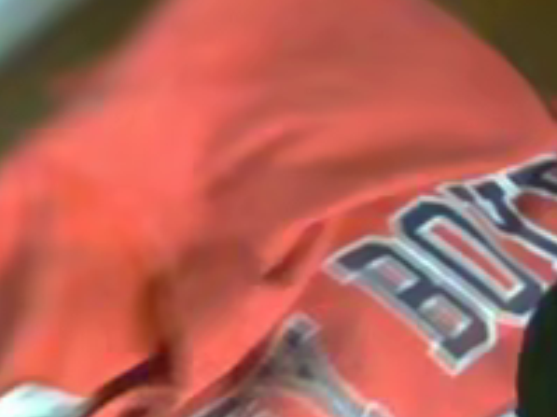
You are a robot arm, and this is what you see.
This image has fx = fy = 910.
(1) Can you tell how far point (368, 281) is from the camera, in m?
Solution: Roughly 0.270 m.
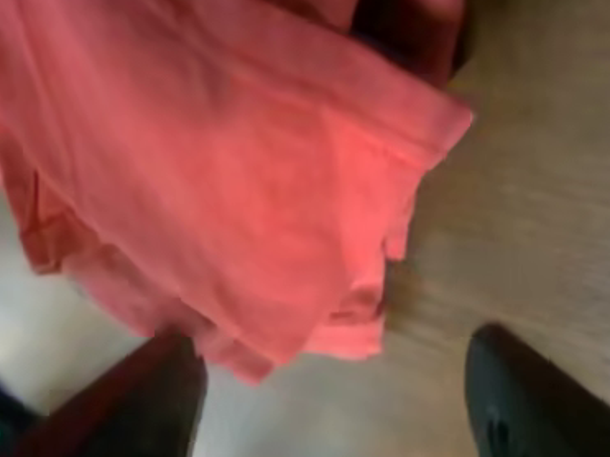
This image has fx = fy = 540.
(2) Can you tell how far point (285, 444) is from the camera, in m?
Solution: Roughly 0.286 m.
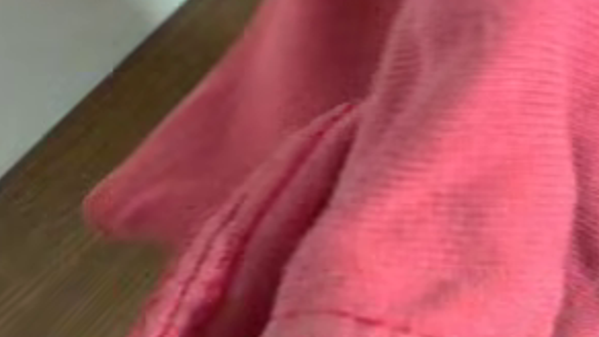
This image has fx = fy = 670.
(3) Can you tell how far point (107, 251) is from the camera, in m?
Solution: Roughly 0.254 m.
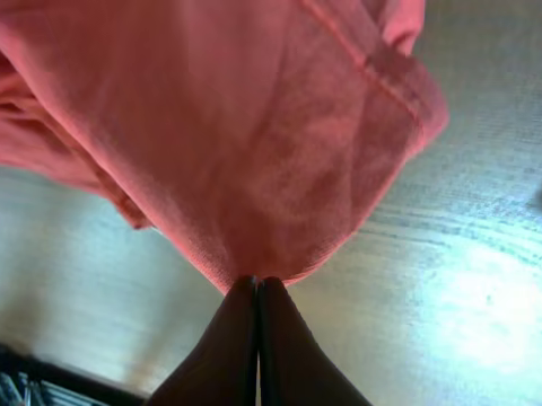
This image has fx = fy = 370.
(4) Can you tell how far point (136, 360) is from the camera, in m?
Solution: Roughly 0.417 m.
